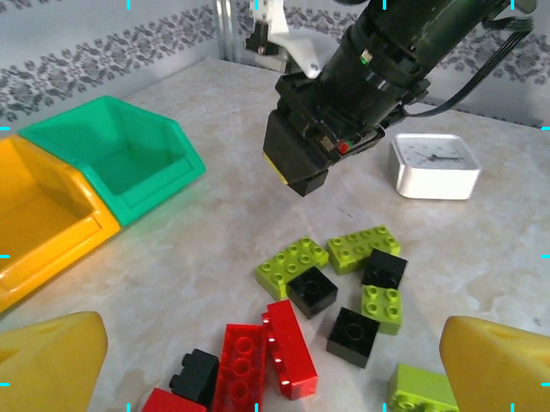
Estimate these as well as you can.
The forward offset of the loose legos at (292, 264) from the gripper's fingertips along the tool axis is 18.4 cm.
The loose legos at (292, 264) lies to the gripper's right.
